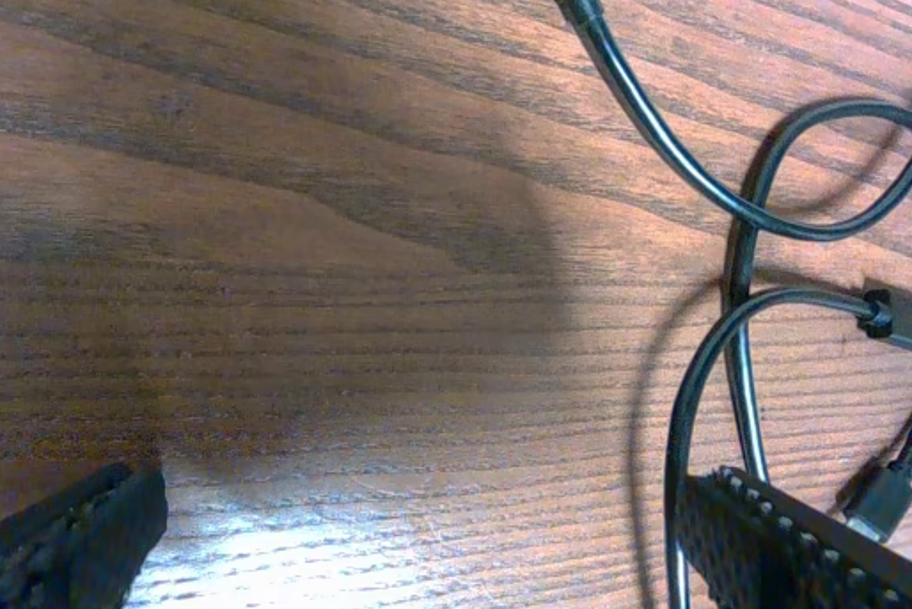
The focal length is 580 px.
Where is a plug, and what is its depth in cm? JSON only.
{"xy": [875, 510], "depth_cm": 16.9}
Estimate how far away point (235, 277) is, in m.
0.104
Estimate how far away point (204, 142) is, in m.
0.101
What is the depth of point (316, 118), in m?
0.109
